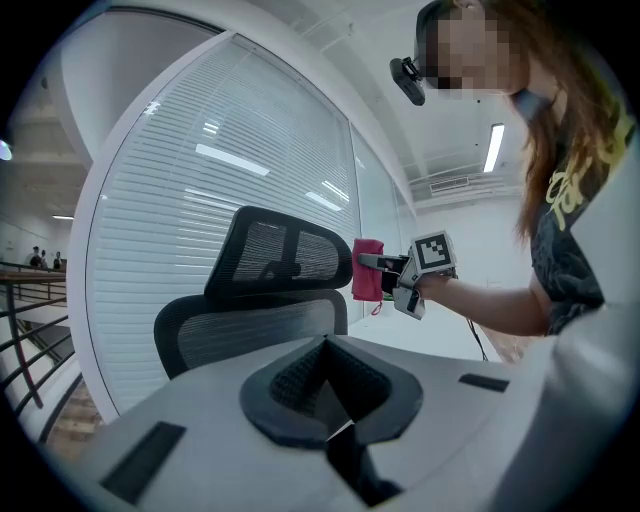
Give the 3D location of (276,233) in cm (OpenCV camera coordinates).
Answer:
(-9.2, -4.9, 30.5)

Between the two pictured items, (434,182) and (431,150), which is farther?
(434,182)

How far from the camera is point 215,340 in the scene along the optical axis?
0.241 meters

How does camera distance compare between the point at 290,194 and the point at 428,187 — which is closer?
the point at 290,194

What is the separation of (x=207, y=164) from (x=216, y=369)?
1.650 ft

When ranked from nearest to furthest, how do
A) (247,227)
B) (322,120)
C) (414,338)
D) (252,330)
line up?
(247,227), (252,330), (414,338), (322,120)

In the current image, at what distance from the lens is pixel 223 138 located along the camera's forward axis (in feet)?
1.186

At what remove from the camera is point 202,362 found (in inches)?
8.15

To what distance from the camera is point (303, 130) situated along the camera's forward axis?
2.145ft

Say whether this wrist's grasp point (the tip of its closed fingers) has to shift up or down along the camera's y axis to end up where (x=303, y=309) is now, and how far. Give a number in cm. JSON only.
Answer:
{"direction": "down", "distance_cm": 10.2}

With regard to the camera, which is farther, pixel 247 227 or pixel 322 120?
pixel 322 120

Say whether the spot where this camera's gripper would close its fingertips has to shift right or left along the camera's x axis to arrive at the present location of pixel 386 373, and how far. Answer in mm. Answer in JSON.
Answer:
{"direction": "right", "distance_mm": 23}

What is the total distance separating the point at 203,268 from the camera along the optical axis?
0.317m

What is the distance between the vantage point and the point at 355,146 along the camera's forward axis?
1.056 meters

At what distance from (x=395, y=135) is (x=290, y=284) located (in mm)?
3051

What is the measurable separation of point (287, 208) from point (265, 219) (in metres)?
0.293

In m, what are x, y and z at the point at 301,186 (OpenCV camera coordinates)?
(-0.082, -0.302, 0.608)

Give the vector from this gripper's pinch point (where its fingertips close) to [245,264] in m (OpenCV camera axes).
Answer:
(-0.131, -0.041, 0.121)

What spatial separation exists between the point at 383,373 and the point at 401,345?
545mm

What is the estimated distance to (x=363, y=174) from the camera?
1081mm

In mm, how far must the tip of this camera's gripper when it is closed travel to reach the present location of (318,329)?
397

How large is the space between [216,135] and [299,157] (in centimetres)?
36.5

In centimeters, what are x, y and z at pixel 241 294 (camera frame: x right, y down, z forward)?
(-13.5, 6.4, 23.6)

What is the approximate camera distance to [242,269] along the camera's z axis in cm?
22.7

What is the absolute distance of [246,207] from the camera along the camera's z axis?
0.765 feet

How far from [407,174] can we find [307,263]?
374.3 cm

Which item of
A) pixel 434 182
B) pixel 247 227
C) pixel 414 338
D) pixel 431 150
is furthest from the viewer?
pixel 434 182
